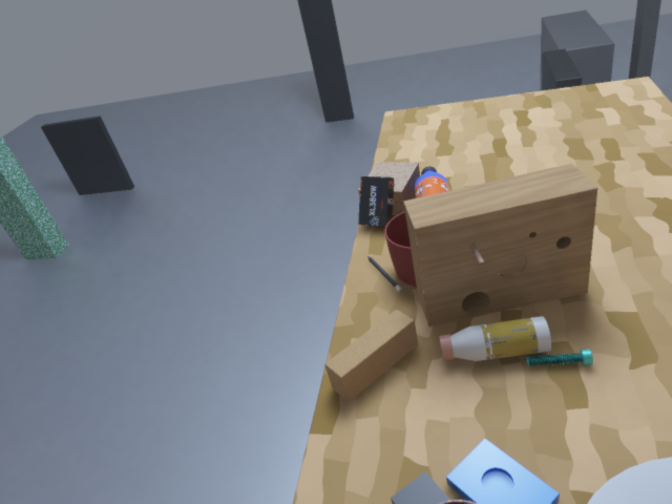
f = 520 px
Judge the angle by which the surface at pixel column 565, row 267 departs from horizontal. 90 deg
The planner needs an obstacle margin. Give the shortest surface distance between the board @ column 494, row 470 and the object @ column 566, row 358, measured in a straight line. 5 inches
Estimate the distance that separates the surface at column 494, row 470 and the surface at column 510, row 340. 6 inches
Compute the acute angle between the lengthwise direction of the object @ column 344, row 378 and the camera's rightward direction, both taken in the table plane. 39 deg
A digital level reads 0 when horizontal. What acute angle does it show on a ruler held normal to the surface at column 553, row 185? 90 deg
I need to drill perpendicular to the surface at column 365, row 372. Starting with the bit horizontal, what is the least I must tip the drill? 0 deg
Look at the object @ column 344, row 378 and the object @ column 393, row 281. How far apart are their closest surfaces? 3 inches
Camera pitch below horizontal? 35 deg
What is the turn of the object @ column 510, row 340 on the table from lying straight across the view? 0 deg
